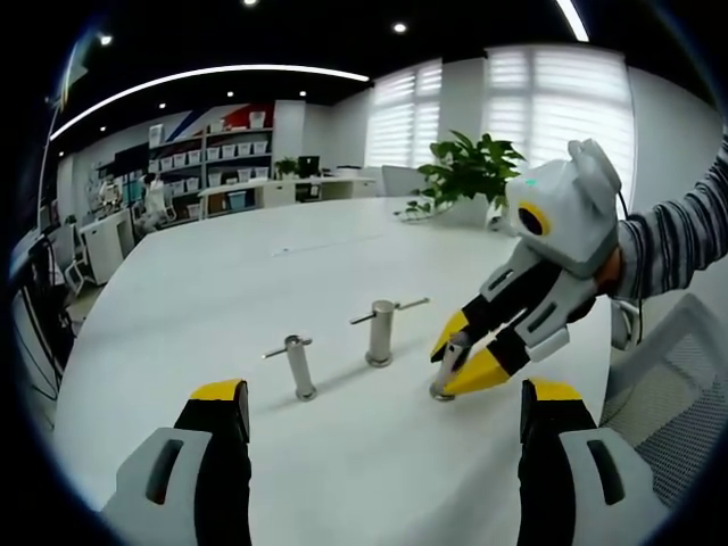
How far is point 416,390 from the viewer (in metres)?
0.200

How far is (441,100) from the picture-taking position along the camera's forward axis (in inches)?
97.29

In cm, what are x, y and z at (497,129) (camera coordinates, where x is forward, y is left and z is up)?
(203.1, -128.0, 162.2)

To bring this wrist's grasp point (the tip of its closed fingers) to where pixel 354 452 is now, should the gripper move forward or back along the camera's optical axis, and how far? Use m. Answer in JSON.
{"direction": "forward", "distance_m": 0.026}

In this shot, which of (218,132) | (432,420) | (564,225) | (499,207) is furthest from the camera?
(218,132)

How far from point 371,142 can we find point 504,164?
3820 millimetres

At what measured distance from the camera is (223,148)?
3.565m

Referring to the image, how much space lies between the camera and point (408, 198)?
1.392m

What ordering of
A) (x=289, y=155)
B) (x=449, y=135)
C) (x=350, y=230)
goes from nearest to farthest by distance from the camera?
(x=350, y=230) < (x=449, y=135) < (x=289, y=155)

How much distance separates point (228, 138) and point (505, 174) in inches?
205.31

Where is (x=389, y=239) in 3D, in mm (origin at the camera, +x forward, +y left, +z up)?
(601, -24, 97)

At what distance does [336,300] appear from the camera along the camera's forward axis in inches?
12.98

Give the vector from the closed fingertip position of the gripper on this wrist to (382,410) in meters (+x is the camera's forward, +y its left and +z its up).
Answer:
(0.064, 0.001, -0.052)

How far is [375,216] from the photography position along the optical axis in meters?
0.855

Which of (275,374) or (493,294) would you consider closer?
(493,294)

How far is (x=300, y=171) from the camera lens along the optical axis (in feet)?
10.853

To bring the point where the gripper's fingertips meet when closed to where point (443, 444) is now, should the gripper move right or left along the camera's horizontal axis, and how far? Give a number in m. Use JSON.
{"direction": "right", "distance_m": 0.045}

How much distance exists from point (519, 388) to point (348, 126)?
17.557ft

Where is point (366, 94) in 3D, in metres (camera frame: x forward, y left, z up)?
(3.668, 0.255, 3.531)

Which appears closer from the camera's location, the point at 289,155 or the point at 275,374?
the point at 275,374

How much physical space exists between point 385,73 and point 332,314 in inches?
184.67

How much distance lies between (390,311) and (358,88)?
5.307 meters

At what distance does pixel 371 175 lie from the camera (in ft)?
11.851

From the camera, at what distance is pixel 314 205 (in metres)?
1.035

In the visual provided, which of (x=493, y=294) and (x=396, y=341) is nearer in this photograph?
(x=493, y=294)

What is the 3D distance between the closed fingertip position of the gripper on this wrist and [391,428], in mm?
77

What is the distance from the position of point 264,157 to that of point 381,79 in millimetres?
2845
